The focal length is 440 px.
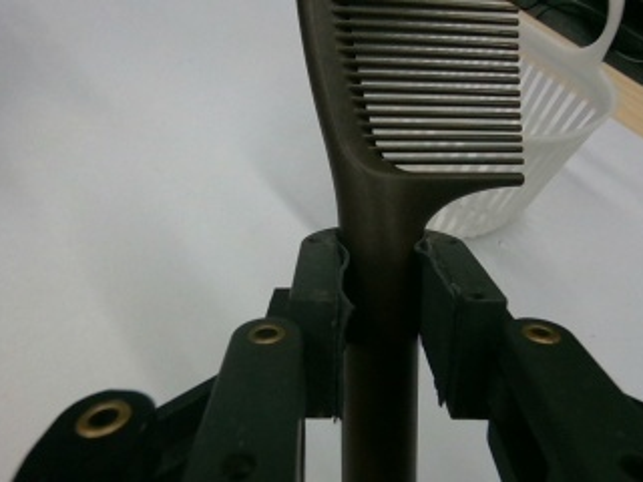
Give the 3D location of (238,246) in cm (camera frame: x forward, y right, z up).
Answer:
(25.5, -4.8, -0.3)

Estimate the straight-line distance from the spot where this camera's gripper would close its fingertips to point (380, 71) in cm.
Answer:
4.9

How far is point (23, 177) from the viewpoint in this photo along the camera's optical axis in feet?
0.90

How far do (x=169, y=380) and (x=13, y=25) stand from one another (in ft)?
1.06

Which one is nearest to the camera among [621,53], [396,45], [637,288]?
[396,45]

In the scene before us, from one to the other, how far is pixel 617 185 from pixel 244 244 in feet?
0.83

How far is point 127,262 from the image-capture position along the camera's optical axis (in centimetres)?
24.7

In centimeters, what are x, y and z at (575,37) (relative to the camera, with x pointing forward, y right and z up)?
(142.5, 86.1, 69.1)

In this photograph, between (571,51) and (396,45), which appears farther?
(571,51)

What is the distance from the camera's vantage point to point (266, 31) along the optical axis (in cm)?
36.5

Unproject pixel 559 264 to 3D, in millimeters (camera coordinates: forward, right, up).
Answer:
(254, 143, -14)

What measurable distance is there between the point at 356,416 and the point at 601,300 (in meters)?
0.22

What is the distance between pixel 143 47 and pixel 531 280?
1.080ft

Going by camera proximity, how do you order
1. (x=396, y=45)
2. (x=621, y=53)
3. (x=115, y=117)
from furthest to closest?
1. (x=621, y=53)
2. (x=115, y=117)
3. (x=396, y=45)

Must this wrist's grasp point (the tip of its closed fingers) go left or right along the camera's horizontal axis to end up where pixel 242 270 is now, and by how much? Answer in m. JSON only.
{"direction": "left", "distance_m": 0.058}

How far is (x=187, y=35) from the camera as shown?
35.8cm

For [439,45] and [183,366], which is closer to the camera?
[439,45]

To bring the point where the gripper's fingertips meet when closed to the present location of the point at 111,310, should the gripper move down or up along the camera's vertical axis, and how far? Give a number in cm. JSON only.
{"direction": "down", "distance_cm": 3.0}

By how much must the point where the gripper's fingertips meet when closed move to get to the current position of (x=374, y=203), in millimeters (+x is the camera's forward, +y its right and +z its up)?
(-32, -5, 13)

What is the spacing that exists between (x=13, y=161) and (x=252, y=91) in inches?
6.31

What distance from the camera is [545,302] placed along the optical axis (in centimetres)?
24.1

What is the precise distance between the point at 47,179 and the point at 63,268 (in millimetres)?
67

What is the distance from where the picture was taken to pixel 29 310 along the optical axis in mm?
230

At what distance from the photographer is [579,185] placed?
0.29 meters

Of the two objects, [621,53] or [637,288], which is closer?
[637,288]

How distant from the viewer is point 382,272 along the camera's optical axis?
3.24 inches

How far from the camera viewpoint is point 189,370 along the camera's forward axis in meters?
0.22
